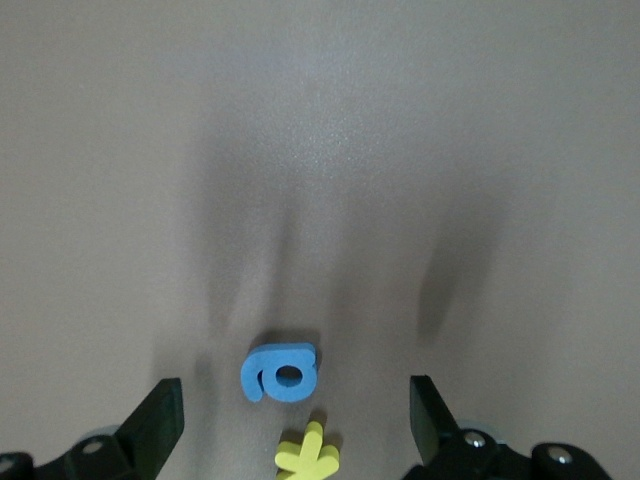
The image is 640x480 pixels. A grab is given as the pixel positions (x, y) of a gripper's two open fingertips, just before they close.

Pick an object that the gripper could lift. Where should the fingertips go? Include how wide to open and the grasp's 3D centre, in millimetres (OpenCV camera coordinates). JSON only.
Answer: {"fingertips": [[278, 318], [283, 418]], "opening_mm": 46, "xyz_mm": [-18, 56, 169]}

